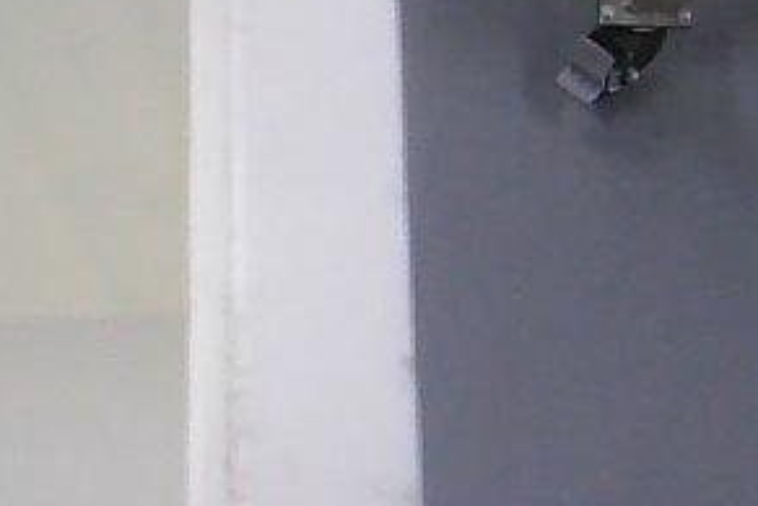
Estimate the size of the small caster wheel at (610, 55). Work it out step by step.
True span ≈ 8.9 cm
Opposite edges: (579, 100), (632, 27)
Span in the image = √((632 − 579)² + (100 − 27)²) = 90 px
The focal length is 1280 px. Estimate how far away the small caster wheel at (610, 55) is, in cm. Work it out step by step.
Distance from the camera = focal length × true span ÷ span in the image = 1280 × 8.9 ÷ 90 = 126.6 cm
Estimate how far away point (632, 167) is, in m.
1.338
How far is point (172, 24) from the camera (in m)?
0.232
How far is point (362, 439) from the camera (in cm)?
10.0
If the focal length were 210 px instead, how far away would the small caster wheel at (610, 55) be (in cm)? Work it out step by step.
Distance from the camera = focal length × true span ÷ span in the image = 210 × 8.9 ÷ 90 = 20.8 cm
